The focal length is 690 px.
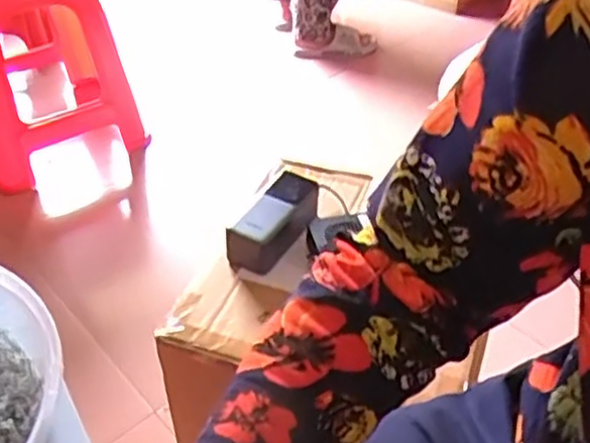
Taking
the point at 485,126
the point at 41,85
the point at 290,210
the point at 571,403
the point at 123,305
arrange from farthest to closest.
the point at 41,85 → the point at 123,305 → the point at 290,210 → the point at 571,403 → the point at 485,126

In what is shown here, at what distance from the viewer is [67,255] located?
1545 millimetres

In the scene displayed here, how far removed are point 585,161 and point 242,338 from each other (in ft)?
1.533

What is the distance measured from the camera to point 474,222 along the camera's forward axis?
321 millimetres

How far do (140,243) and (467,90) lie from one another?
1547 millimetres

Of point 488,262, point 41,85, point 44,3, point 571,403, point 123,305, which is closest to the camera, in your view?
point 488,262

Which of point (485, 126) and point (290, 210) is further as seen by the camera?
point (290, 210)

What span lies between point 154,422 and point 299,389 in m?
0.920

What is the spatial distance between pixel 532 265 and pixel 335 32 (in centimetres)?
181.4

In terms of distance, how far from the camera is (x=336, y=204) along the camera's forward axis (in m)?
0.856

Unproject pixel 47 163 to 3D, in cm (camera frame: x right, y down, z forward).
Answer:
(-59.6, -13.8, 163.0)

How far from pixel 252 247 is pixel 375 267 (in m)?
0.406

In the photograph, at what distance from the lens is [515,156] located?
296 millimetres

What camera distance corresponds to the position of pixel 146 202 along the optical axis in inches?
70.05

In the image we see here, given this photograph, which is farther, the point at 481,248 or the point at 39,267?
the point at 39,267

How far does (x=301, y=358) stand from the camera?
1.062 feet

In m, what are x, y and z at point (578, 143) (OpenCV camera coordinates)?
(0.115, -0.032, 0.284)

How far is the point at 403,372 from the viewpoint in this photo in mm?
350

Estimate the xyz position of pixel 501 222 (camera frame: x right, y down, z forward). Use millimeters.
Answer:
(94, 1, 316)

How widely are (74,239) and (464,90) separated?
4.409 feet

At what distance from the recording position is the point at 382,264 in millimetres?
352

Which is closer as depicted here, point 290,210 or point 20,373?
point 20,373

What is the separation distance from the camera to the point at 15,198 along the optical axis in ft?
5.323
